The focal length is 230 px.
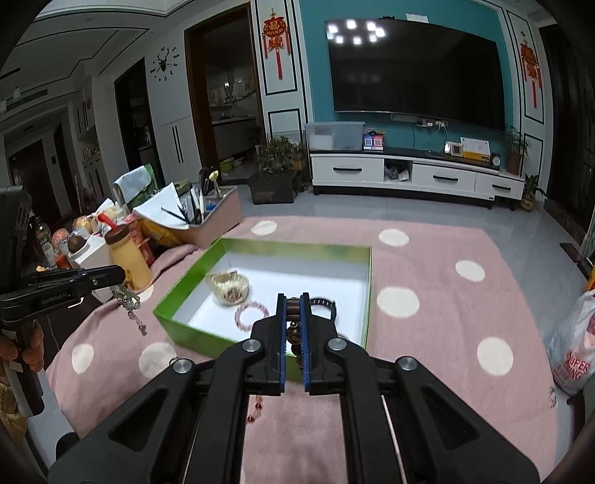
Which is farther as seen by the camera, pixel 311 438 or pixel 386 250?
pixel 386 250

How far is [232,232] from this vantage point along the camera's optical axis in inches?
23.34

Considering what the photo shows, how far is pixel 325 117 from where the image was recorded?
1868mm

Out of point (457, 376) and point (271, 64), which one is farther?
point (271, 64)

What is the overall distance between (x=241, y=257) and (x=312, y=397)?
287mm

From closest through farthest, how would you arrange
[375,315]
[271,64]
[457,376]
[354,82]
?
[457,376]
[375,315]
[354,82]
[271,64]

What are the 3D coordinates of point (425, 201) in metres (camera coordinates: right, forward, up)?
(1.103, 1.678, 0.332)

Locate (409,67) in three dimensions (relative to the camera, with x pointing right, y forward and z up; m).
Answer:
(0.975, 1.331, 1.466)

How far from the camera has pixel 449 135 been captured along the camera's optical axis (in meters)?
1.549

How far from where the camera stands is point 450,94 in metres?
1.309

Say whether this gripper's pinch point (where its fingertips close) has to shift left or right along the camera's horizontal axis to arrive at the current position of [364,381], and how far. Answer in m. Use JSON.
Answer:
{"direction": "right", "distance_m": 0.019}

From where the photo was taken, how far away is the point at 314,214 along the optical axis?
5.479ft

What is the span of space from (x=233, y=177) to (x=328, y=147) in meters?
1.619

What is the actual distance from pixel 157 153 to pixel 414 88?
125.42 inches

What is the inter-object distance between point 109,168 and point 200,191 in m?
3.503

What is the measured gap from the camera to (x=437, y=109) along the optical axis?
4.722ft

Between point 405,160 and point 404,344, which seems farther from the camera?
point 405,160

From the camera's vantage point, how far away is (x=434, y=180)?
1.555 meters

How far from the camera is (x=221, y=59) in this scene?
10.059 feet

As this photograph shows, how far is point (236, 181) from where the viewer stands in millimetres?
2715

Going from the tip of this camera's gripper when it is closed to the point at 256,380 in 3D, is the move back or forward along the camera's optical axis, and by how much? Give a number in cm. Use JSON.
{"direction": "back", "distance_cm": 6.7}

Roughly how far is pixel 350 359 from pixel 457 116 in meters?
2.232

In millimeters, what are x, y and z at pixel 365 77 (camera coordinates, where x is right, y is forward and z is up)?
(608, 1513, 1393)

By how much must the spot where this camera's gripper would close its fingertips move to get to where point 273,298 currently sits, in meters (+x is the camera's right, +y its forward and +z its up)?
(-0.035, 0.243, -0.058)

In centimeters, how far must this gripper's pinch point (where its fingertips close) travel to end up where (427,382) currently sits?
8.8

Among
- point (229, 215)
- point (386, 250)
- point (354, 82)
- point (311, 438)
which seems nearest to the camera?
point (311, 438)

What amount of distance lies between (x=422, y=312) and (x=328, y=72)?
6.820ft
